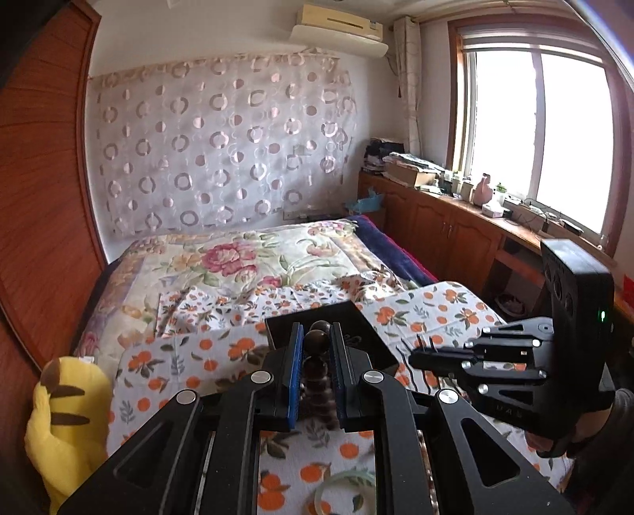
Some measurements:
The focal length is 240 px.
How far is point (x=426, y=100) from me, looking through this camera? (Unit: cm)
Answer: roughly 163.3 cm
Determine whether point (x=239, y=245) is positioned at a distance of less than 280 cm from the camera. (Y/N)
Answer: Y
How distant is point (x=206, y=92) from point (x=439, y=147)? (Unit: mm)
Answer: roughly 1981 mm
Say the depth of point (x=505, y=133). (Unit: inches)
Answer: roughly 46.8 in
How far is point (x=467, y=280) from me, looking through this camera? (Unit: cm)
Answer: roughly 134.5 cm
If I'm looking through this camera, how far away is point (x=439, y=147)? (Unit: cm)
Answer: roughly 172.5 cm
